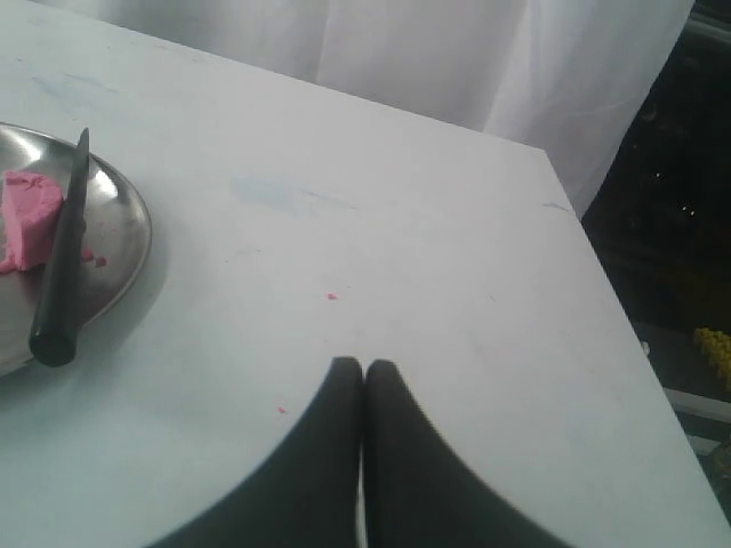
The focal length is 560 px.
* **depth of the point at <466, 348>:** 41cm
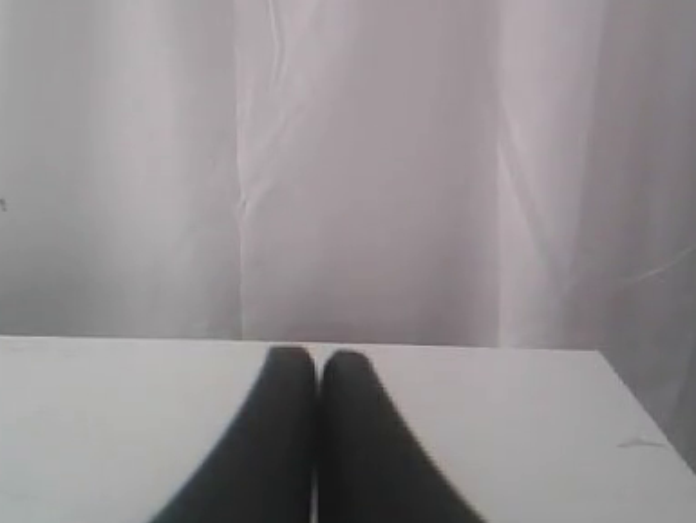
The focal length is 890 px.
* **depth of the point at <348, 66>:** 72cm
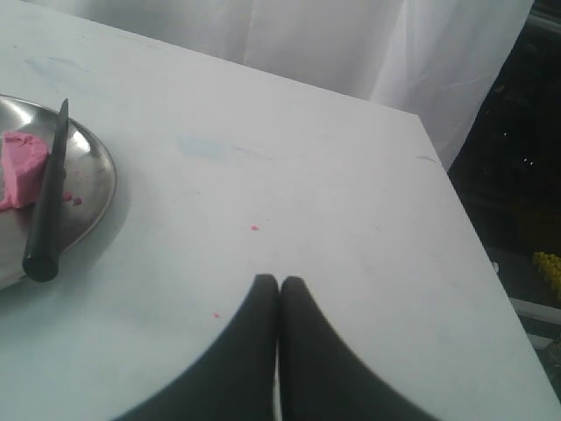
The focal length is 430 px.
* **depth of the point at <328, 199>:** 48cm
